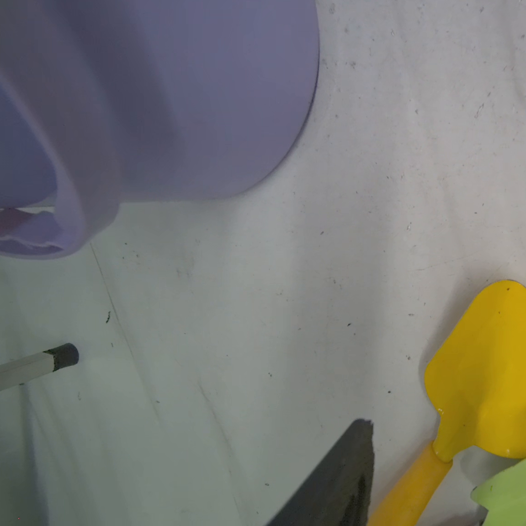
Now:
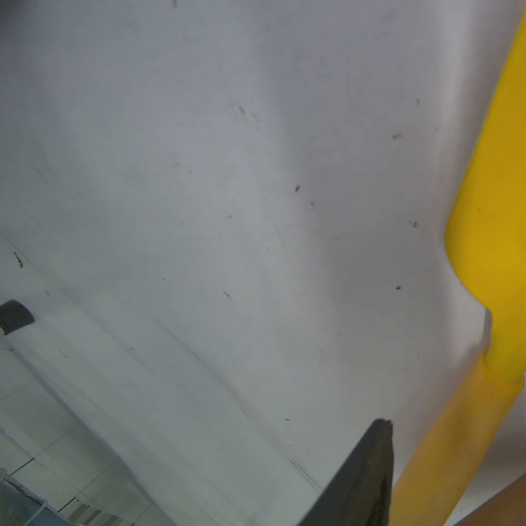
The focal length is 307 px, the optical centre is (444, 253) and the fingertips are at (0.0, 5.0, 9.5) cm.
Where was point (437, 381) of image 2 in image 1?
[398, 459]
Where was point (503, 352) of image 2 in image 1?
[442, 442]
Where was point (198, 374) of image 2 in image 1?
[206, 433]
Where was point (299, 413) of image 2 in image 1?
[278, 480]
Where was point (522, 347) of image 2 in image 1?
[454, 439]
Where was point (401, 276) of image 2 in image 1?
[393, 385]
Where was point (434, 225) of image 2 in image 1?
[418, 361]
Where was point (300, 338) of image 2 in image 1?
[309, 415]
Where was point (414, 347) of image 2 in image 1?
[388, 433]
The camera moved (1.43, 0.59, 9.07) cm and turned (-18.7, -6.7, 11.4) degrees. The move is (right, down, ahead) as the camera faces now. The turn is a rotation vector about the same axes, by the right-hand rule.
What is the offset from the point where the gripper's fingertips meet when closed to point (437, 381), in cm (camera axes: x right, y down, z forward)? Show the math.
Same point in image 1: (398, 459)
Lens distortion: small, but non-square pixels can throw off triangulation
Estimated depth: about 11.8 cm
Right of the camera: about -0.3 cm
Down from the camera: about 4.6 cm
From the fingertips = (right, down, depth) - fingertips = (-0.3, 4.6, 11.8) - (0.0, 5.0, 9.5) = (-0.3, -0.4, 2.3) cm
Would closing now pinch that exact spot? no
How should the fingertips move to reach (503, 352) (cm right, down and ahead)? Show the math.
Same point in image 1: (442, 442)
Lens distortion: small, but non-square pixels can throw off triangulation
Estimated depth: about 8.9 cm
Right of the camera: about 1.7 cm
Down from the camera: about 2.7 cm
From the fingertips = (right, down, depth) - fingertips = (1.7, 2.7, 8.9) - (0.0, 5.0, 9.5) = (1.7, -2.3, -0.6) cm
Would closing now pinch that exact spot? no
